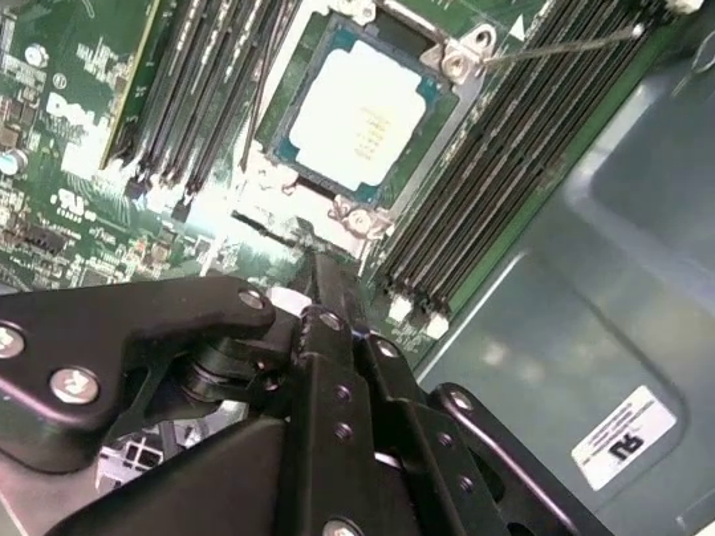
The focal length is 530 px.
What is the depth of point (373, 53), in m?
0.194
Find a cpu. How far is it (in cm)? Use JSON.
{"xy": [364, 112], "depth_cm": 20.3}
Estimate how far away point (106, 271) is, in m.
0.250
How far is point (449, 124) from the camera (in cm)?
21.2
